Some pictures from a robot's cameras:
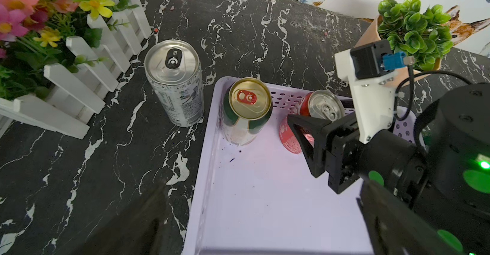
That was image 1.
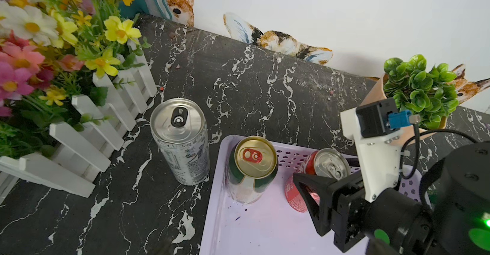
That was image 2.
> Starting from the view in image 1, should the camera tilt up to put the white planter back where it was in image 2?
yes
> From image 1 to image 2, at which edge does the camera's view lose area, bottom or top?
bottom
